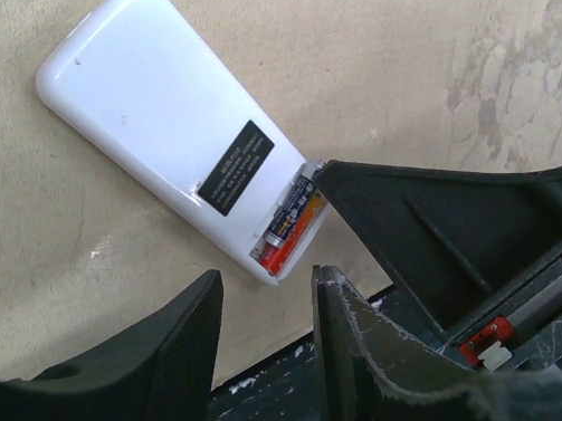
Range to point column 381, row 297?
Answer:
295 millimetres.
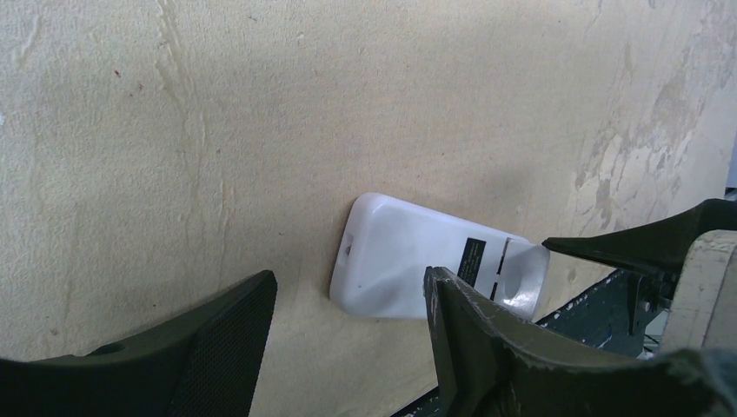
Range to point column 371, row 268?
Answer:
158 millimetres.
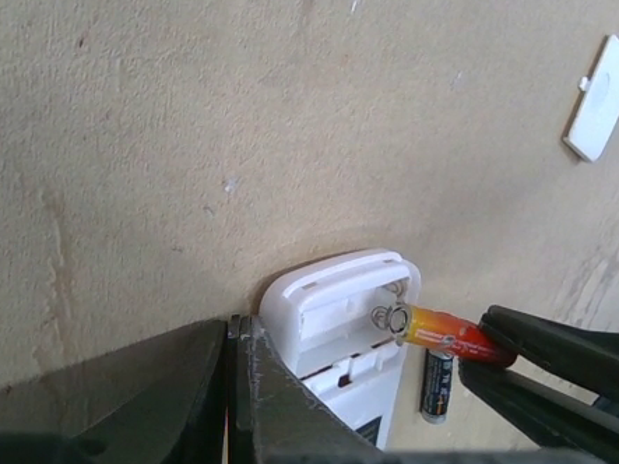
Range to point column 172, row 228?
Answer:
129 millimetres.
